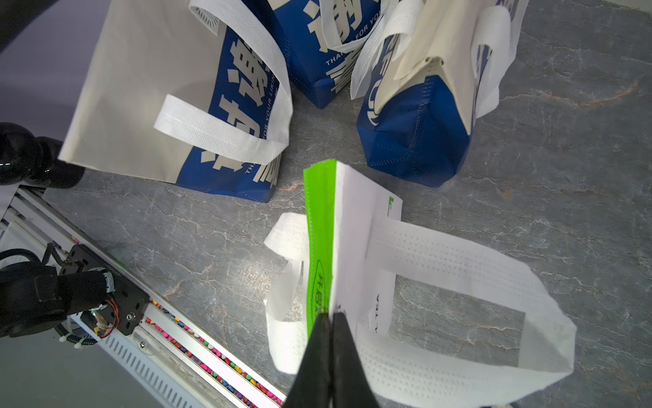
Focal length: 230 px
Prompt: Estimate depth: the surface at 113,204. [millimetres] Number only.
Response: 450

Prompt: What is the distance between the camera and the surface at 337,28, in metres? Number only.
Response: 0.257

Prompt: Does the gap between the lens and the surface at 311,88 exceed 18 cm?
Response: Yes.

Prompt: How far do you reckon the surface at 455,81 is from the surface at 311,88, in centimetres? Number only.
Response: 24.2

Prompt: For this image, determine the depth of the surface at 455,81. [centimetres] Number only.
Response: 12.4

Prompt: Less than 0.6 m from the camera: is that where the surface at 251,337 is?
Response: Yes.

